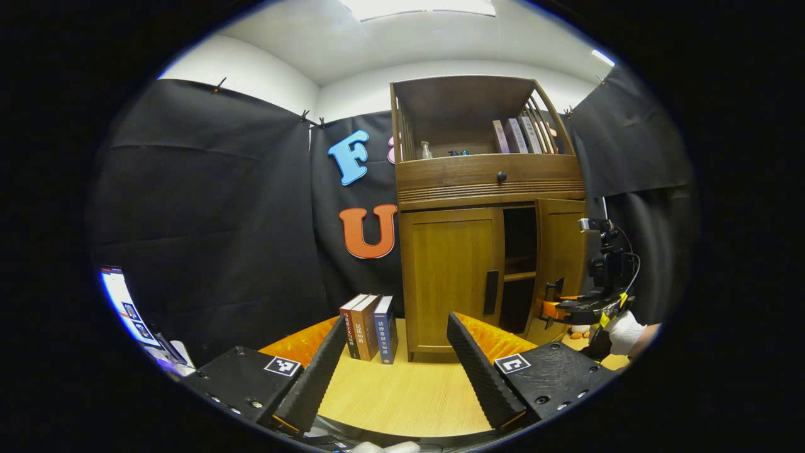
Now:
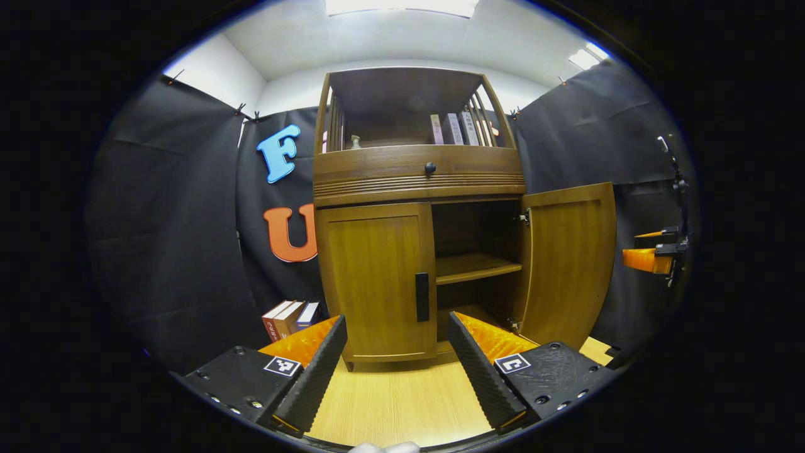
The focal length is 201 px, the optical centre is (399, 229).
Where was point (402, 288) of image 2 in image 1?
[474, 284]
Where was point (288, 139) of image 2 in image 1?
[358, 144]
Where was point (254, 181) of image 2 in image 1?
[328, 184]
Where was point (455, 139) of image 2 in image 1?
[518, 144]
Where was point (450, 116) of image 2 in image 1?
[511, 121]
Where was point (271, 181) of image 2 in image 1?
[345, 183]
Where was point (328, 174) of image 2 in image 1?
[411, 181]
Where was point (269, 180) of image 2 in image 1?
[343, 182]
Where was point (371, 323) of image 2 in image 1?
[442, 316]
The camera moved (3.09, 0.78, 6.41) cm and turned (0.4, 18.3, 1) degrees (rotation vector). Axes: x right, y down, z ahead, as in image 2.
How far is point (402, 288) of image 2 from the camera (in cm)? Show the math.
Match in image 1: (474, 284)
Lens distortion: too large to triangulate
Estimated depth ≈ 45.6 cm
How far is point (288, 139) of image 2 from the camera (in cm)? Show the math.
Match in image 1: (358, 144)
Lens distortion: too large to triangulate
Estimated depth ≈ 83.5 cm
